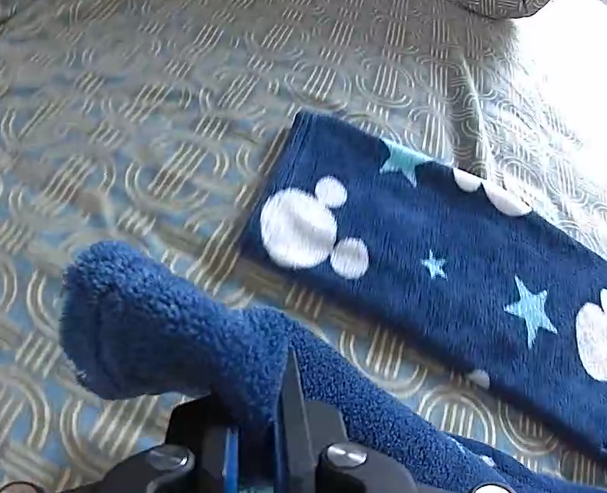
distance from camera to the spot at pixel (379, 185), in m? Format: JSON
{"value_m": 0.388}
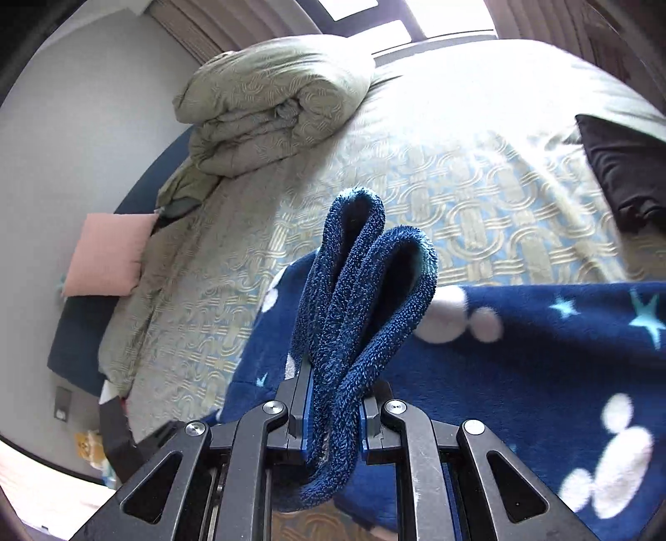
distance from camera to the spot at pixel (182, 125), in m? Format: JSON
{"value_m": 1.204}
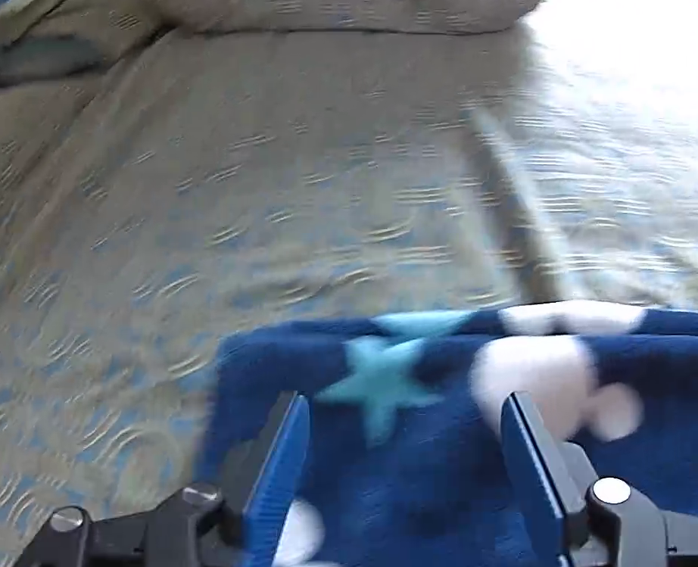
distance from camera to the spot at pixel (132, 235), in m? Format: JSON
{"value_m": 0.362}
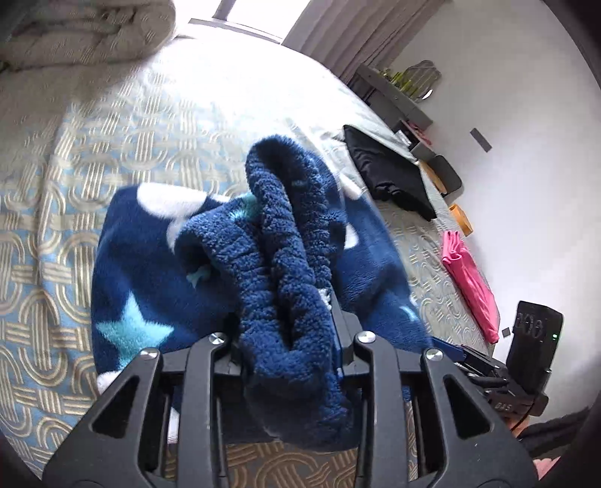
distance from camera to the spot at pixel (189, 77), in m? Format: JSON
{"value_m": 0.389}
